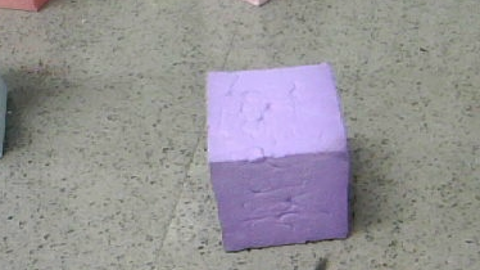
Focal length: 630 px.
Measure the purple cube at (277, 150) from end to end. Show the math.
Actual size ≈ 8.1 cm
Edges: (268, 69), (288, 243)
Apparent size = √((288 - 268)² + (243 - 69)²) = 175 px
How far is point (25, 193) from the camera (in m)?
0.330
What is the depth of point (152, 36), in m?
0.423
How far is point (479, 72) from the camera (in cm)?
37.8
